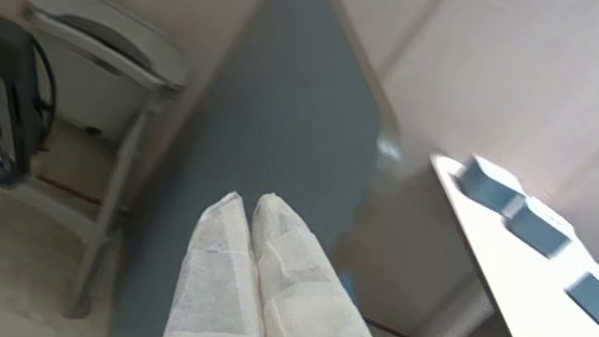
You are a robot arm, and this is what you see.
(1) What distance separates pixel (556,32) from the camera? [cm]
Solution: Approx. 191.5 cm
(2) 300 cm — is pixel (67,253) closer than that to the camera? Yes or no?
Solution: Yes
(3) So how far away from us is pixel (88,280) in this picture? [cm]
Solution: Approx. 194.9 cm
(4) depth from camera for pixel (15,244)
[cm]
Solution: Approx. 195.8 cm
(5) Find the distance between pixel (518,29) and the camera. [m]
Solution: Approx. 1.912 m
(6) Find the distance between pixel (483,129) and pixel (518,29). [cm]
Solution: Approx. 27.2 cm
